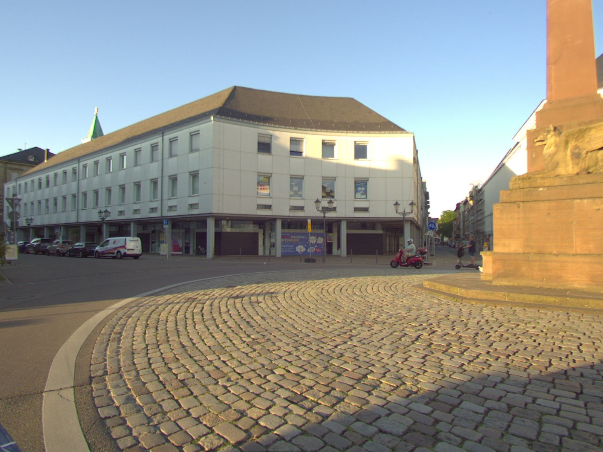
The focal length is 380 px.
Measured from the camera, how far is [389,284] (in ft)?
35.6

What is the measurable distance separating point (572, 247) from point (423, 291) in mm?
3041

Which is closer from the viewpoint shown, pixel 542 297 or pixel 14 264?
pixel 542 297

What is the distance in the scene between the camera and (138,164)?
3828 cm

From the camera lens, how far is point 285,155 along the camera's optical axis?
34.3m

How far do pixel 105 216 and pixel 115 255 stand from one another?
664 centimetres

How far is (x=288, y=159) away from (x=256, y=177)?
358cm

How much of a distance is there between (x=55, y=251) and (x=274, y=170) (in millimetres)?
22729

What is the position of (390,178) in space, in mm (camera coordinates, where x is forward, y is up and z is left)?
(36380, 4409, -8410)

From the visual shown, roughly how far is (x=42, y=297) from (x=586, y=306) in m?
11.7

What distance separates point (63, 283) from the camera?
12.3 metres

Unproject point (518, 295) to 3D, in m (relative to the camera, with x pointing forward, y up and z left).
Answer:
(7.62, -1.30, -4.19)

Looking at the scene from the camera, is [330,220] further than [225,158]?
Yes

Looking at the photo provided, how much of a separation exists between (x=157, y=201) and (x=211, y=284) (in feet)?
88.4

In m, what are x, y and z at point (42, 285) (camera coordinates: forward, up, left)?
(12.11, -1.94, 8.72)

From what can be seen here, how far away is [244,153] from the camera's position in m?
32.5

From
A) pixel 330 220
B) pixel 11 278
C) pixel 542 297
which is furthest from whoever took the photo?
pixel 330 220

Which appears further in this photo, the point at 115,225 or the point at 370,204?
the point at 115,225

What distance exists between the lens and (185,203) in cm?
3282

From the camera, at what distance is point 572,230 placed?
8097mm

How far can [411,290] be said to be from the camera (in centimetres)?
951

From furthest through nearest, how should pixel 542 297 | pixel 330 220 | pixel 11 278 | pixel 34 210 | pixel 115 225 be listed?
pixel 34 210 → pixel 115 225 → pixel 330 220 → pixel 11 278 → pixel 542 297

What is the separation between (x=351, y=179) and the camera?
36.1 metres
